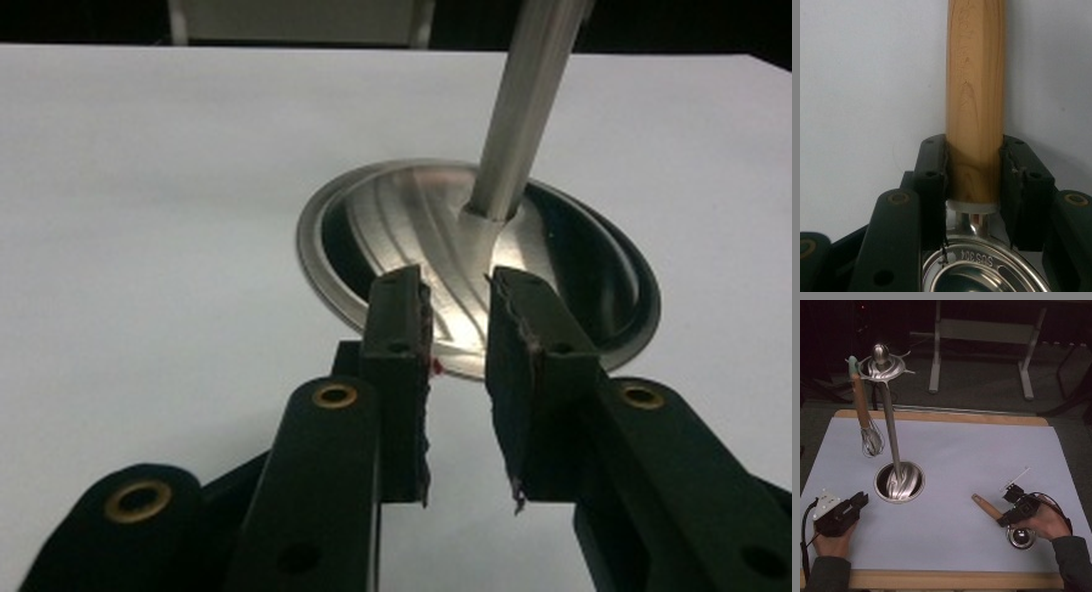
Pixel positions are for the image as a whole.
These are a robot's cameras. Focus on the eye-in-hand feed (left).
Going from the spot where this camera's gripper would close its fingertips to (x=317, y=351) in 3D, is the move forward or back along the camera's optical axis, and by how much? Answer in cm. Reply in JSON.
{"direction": "forward", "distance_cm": 5.2}

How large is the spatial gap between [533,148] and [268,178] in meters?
0.119

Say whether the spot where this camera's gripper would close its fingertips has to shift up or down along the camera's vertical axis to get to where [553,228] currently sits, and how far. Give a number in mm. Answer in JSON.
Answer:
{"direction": "up", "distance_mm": 35}

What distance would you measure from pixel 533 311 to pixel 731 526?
0.041 m

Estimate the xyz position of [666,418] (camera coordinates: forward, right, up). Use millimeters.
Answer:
(65, 33, -15)

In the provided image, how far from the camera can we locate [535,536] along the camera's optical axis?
0.127m

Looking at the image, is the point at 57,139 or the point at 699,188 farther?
the point at 699,188

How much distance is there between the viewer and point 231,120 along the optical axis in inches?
11.04

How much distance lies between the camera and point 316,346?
16.5 centimetres

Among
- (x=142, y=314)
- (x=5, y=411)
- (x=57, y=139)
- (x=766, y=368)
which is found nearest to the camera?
(x=5, y=411)

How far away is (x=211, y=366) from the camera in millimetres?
153

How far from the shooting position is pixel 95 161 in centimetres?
23.0

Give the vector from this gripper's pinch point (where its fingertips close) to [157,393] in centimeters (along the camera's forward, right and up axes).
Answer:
(3.1, -7.6, -1.9)

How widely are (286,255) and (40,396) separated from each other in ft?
0.292

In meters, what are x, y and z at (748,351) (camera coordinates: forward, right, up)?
(0.195, 0.130, -0.021)

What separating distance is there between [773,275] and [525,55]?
0.166m

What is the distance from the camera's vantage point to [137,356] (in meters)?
0.152

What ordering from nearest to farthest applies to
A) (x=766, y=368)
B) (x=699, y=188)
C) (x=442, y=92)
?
(x=766, y=368) < (x=699, y=188) < (x=442, y=92)

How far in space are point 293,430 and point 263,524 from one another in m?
0.015

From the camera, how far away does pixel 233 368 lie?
0.505ft

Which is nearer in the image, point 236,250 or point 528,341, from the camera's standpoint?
point 528,341

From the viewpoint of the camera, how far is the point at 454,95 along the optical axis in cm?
36.0

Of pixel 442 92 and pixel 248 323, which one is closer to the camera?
pixel 248 323

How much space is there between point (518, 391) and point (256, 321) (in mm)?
110

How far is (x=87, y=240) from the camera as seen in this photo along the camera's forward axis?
0.189 metres

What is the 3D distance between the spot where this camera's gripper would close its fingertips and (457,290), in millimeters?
77

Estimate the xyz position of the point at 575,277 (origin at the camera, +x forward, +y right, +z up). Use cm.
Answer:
(20.5, 6.9, 0.7)
